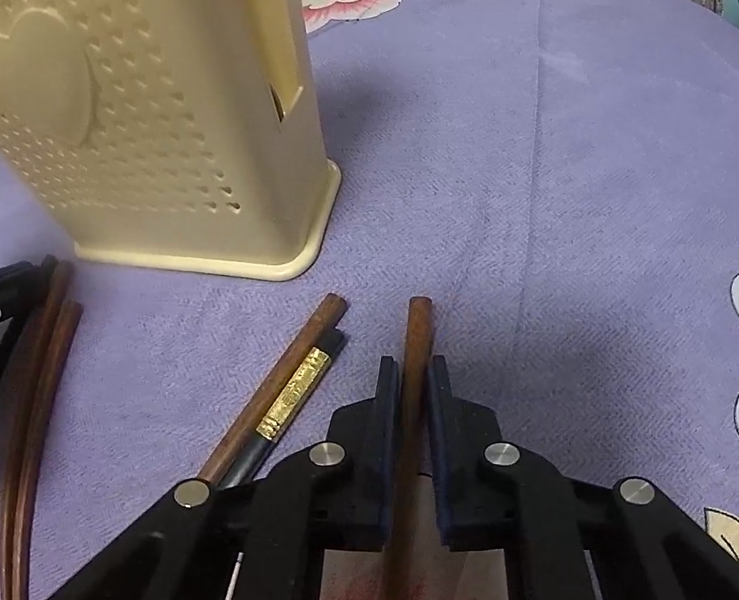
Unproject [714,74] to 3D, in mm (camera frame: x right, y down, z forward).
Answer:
(229, -147, 195)

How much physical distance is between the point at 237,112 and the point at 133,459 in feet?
0.388

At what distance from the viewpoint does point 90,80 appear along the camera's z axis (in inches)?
3.44

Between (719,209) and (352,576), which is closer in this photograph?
(352,576)

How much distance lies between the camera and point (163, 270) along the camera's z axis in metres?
0.171

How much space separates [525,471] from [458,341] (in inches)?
2.70

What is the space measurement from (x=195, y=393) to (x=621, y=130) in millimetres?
218

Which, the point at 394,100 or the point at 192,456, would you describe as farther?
the point at 394,100

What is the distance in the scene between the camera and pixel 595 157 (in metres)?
0.169

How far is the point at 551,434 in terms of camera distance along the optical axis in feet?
0.385

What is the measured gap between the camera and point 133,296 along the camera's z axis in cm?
16.6

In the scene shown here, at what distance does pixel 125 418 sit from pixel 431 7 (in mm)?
315

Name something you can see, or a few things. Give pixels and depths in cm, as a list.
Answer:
- holder (123, 83): 8.9 cm
- brown chopstick (419, 330): 13.6 cm
- black gold-banded chopstick (295, 377): 13.3 cm

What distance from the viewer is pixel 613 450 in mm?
111

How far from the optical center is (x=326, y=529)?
66mm

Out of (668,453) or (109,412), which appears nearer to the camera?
(668,453)

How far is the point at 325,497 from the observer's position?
7.2 cm

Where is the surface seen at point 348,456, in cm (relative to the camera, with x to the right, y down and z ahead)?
(-0.4, 3.0, 8.0)
